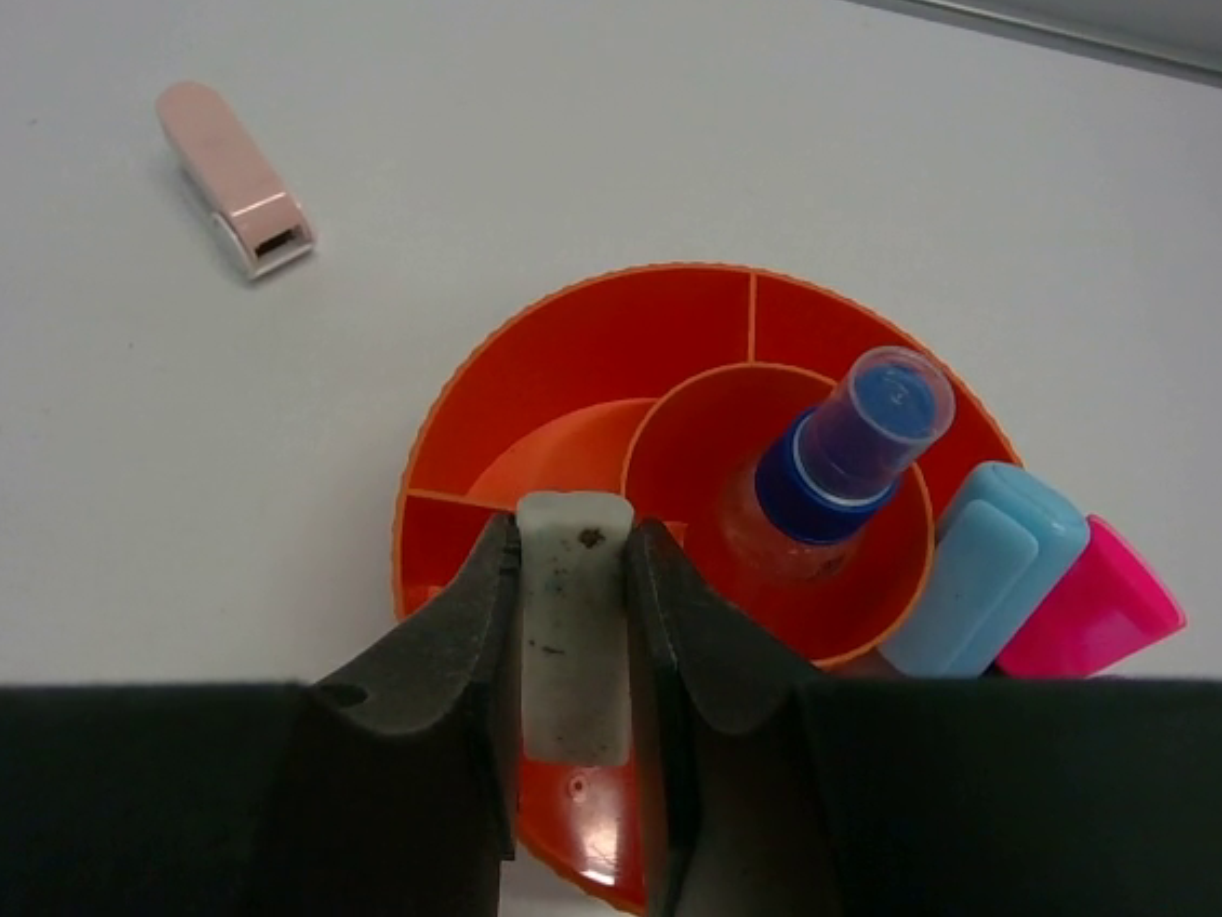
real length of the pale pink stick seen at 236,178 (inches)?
About 2.8 in
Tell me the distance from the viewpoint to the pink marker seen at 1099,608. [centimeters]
About 15.1 cm
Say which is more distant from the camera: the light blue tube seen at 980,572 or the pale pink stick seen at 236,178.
The pale pink stick
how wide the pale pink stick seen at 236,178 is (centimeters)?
About 2.5 cm
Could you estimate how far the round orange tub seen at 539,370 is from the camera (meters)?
About 0.227 m
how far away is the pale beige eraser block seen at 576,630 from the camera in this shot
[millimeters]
About 143 mm
